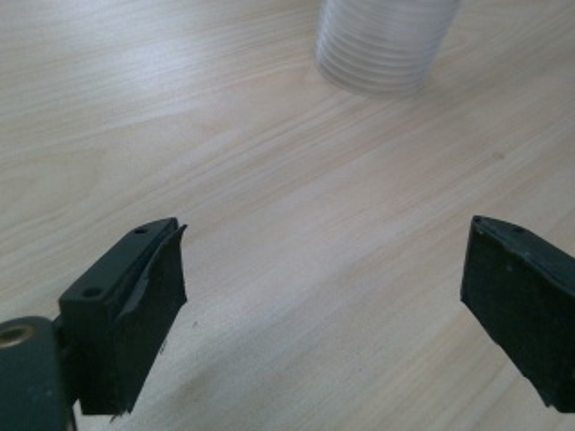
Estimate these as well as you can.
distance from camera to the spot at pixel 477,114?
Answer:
226 millimeters
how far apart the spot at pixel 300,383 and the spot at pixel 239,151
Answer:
106 millimeters
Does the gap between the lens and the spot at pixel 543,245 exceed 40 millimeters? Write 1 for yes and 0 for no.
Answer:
1
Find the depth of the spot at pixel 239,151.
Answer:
185 millimeters
